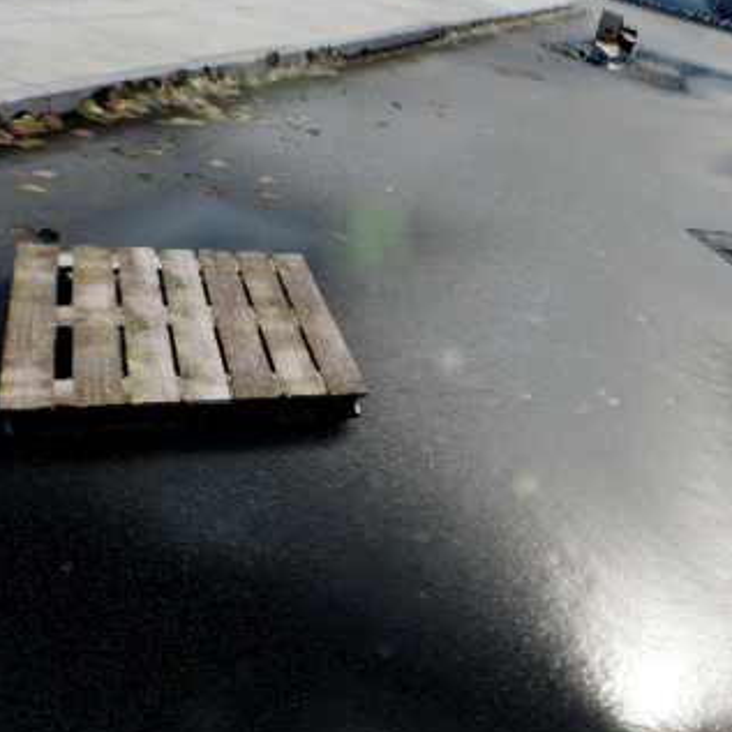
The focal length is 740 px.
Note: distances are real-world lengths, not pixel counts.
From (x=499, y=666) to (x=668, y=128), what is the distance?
971 cm

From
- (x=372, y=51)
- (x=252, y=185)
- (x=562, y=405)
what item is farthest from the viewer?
(x=372, y=51)

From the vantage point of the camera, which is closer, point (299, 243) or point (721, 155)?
point (299, 243)

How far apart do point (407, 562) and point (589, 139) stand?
7.31 metres

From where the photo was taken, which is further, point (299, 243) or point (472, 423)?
point (299, 243)

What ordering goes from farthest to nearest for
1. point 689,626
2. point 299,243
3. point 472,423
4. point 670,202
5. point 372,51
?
1. point 372,51
2. point 670,202
3. point 299,243
4. point 472,423
5. point 689,626

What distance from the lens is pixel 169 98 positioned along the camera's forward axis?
22.4 feet

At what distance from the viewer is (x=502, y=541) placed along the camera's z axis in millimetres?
2705

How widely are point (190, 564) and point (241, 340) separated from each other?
117cm

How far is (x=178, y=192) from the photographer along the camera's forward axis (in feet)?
16.9

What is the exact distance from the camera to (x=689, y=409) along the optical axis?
3698 millimetres

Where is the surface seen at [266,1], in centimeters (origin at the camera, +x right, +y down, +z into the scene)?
(-122, -495, 1105)

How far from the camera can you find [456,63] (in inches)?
435

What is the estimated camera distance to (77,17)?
26.2ft

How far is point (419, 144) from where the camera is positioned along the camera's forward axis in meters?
7.12

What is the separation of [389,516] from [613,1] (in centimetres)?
3245

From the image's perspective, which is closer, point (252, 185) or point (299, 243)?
point (299, 243)

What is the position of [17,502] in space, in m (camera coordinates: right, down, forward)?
(-1.12, 0.47, 2.64)

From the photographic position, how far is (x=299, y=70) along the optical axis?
28.2ft

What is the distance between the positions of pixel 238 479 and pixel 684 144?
8.65 meters

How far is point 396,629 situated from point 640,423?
6.06 ft

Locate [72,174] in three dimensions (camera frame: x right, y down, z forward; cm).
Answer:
(-176, -116, 514)

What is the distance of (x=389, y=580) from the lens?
2.49 meters
